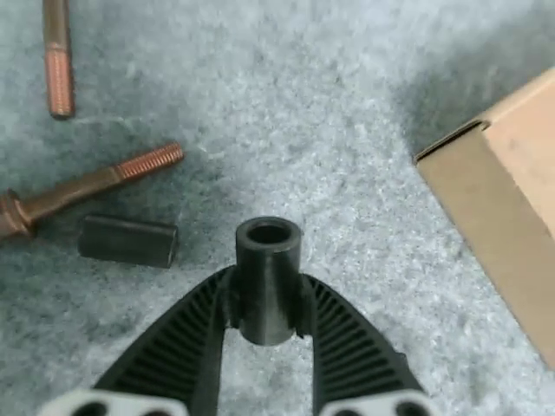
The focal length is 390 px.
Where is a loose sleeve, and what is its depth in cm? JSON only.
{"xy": [128, 240], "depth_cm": 14.9}
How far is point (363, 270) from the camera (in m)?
0.183
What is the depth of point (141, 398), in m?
0.074
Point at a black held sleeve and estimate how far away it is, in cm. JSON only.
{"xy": [268, 260], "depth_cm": 10.7}
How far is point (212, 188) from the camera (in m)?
0.175
